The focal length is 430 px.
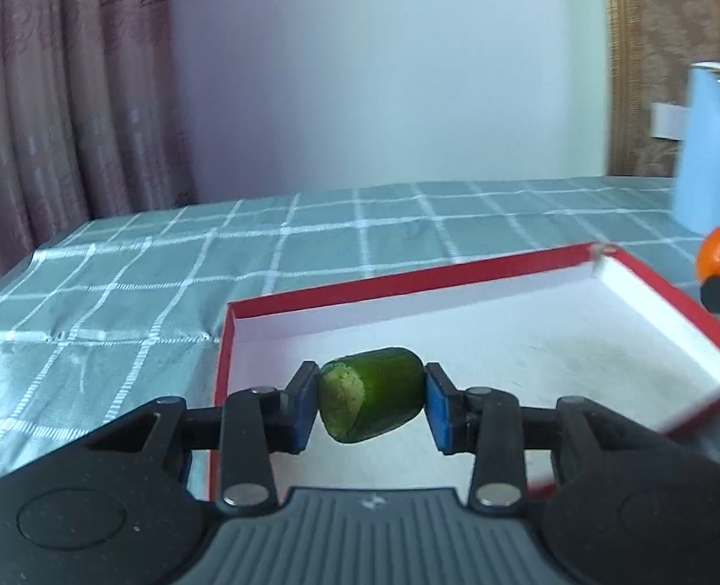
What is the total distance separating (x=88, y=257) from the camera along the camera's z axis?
19.15 inches

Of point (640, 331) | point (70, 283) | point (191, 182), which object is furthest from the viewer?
point (191, 182)

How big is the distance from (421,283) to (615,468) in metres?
0.26

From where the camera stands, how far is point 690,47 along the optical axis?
0.70m

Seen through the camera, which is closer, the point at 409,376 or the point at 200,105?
the point at 409,376

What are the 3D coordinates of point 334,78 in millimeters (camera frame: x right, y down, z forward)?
(-72, -578, 1063)

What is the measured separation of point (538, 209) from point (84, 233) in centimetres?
68.4

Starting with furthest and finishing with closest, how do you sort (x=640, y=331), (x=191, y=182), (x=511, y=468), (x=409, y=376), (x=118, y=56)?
(x=191, y=182) > (x=118, y=56) > (x=640, y=331) > (x=409, y=376) > (x=511, y=468)

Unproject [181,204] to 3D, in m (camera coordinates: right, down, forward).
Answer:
(-0.586, -0.279, 1.299)

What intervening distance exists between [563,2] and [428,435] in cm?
111.6

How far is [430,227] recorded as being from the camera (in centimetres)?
48.9

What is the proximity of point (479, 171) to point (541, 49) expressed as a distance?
0.38 m

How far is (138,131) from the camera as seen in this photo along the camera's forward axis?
1058 millimetres

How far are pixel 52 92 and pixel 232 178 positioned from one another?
2.152ft

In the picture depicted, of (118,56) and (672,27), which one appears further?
(118,56)

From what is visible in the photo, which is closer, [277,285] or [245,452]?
[245,452]

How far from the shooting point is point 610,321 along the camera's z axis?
0.967 feet

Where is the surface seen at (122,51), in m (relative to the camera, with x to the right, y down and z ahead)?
(-0.666, -0.651, 0.915)

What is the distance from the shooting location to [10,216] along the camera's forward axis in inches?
26.19

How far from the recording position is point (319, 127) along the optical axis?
1141 mm

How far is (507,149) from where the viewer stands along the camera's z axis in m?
1.06

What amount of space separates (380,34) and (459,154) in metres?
0.39

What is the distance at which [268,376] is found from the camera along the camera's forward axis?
27.5 centimetres
